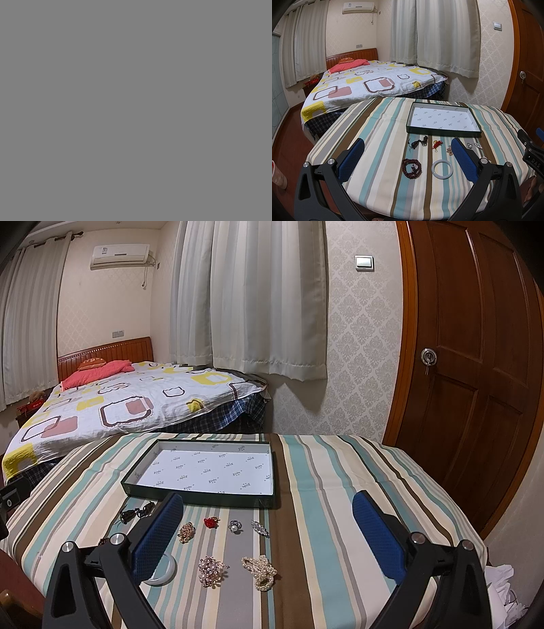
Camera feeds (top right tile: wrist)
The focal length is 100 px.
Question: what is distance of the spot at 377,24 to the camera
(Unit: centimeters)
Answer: 205.2 centimeters from the camera.

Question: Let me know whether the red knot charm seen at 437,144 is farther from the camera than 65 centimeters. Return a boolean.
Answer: False

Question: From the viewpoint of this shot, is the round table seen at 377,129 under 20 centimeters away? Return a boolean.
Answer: False

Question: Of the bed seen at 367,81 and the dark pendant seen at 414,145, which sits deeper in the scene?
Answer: My answer is the bed.

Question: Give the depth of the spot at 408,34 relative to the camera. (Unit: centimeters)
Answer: It's 121.0 centimeters away.

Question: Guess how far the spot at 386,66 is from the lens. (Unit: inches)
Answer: It's 60.8 inches away.

